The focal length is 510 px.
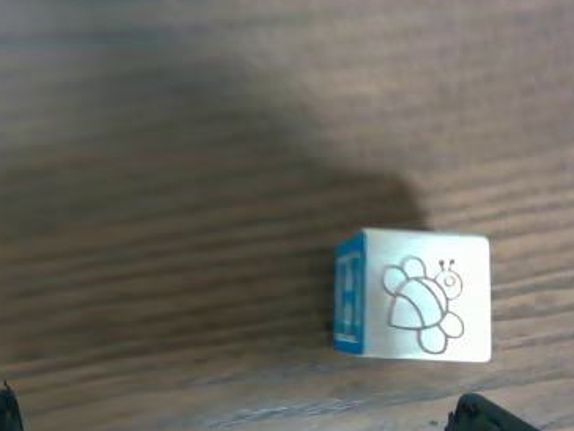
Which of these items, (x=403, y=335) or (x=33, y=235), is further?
(x=33, y=235)

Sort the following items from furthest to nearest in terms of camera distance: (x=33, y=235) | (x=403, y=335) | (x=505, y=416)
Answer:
1. (x=33, y=235)
2. (x=403, y=335)
3. (x=505, y=416)

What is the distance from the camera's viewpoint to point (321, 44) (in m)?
0.164

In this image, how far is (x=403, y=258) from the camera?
12.2 centimetres

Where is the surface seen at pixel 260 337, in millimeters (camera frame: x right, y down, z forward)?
(-8, 35, 143)

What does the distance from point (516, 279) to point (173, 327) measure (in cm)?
10.3

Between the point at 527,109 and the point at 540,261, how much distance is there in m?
0.049

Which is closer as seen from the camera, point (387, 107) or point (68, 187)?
point (68, 187)

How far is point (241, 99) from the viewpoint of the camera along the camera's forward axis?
0.514 ft

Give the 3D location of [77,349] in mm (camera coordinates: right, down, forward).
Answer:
(-58, 37, 134)

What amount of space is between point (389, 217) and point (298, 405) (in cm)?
6.1

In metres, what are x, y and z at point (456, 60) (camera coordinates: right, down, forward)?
(0.053, -0.049, 0.171)

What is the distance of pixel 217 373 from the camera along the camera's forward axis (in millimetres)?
139

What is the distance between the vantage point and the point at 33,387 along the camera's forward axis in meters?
0.131

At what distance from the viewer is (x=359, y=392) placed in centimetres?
14.5

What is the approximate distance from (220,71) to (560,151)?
10.9cm

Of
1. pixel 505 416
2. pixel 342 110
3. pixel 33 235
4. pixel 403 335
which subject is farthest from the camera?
pixel 342 110

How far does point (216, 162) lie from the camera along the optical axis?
0.496 ft

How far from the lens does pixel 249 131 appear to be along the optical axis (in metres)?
0.155

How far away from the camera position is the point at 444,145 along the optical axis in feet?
0.538

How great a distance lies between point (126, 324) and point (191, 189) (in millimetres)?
43

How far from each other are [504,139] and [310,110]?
6.1 centimetres

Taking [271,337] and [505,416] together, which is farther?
[271,337]
